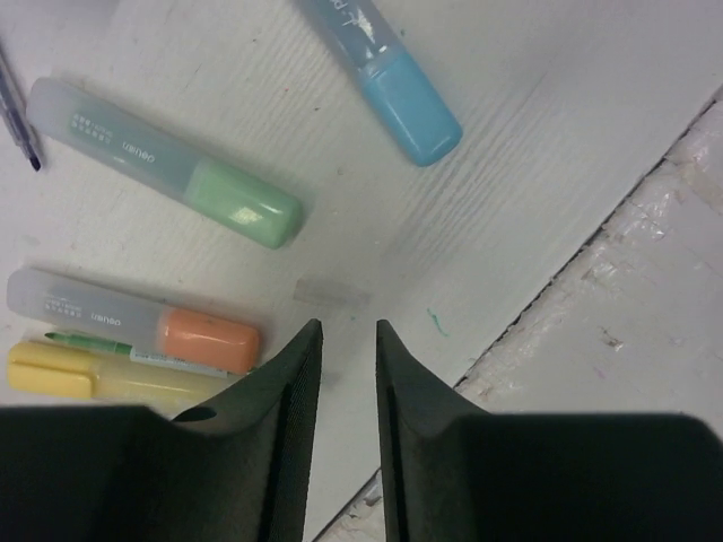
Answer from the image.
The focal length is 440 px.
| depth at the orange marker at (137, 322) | 0.201 m. |
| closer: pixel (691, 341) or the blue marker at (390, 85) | The blue marker at (390, 85). |
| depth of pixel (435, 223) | 0.201 m. |
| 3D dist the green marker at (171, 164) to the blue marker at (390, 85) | 0.094 m. |
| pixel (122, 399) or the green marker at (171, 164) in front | The green marker at (171, 164). |
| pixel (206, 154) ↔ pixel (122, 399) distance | 0.128 m. |
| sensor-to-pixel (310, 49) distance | 0.179 m. |
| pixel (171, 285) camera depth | 0.211 m. |
